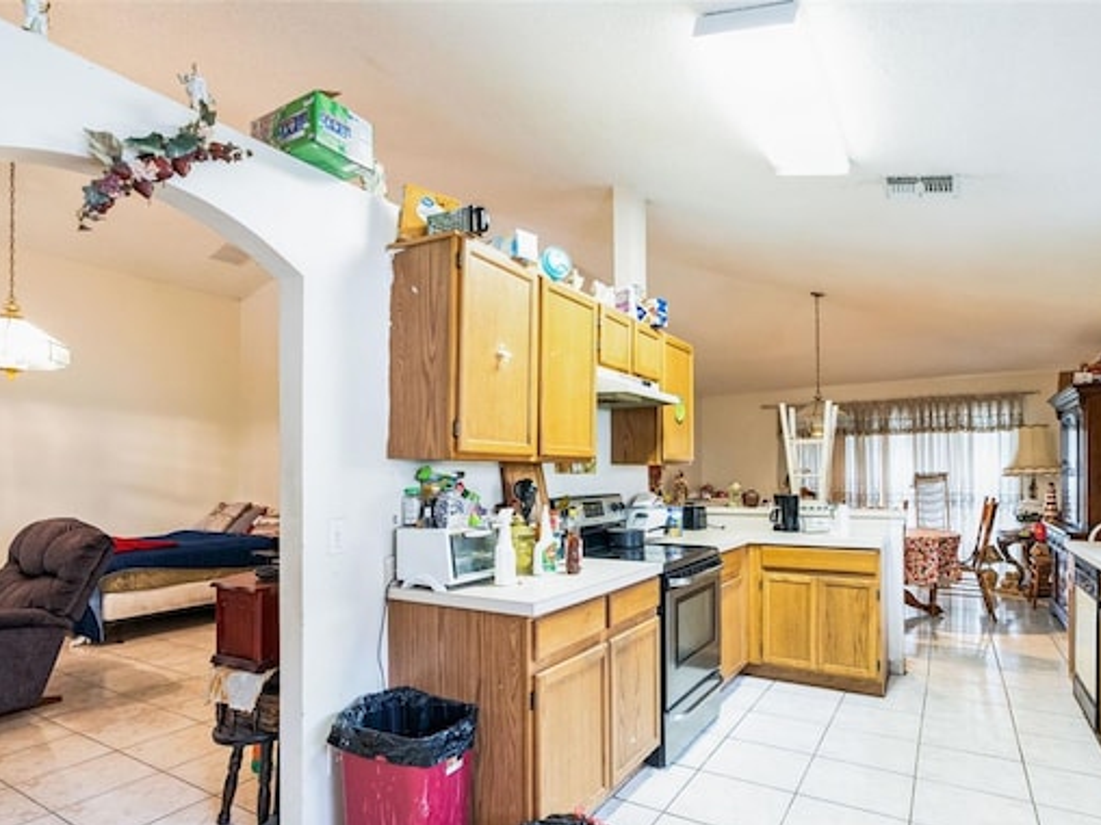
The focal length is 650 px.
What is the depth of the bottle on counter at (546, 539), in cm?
252.0
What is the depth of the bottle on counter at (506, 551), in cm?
226.6
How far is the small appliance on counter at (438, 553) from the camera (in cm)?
221.3
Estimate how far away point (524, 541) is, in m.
2.539
